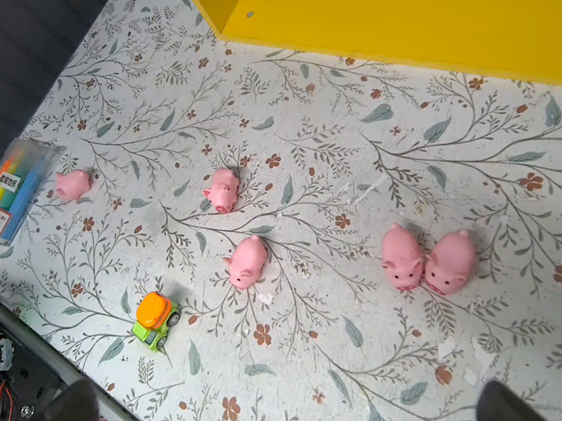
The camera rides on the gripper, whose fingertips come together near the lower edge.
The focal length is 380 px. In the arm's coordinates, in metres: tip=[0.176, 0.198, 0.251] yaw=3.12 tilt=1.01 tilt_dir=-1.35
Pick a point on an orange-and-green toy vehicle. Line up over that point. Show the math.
Orange-and-green toy vehicle: at (157, 313)
Where the gripper would land: (395, 401)
Gap right in the image ≈ -0.205 m
Gap up in the image ≈ 0.069 m
Image right, in the arm's axes = (cos(yaw), sin(yaw)) = (cos(3.12), sin(3.12)) = (-1.000, 0.022)
Image up, in the arm's axes = (-sin(yaw), cos(yaw)) = (-0.022, -1.000)
Move = gap right × image right + gap up × image up = -0.205 × (-1.000, 0.022) + 0.069 × (-0.022, -1.000) = (0.203, -0.074) m
Goal = tip + move = (0.176, 0.198) + (0.203, -0.074) = (0.379, 0.124) m
Length of the move = √(0.203² + (-0.074)²) = 0.216 m
Already lined up (within 0.02 m)? 0.216 ≥ 0.02, so no
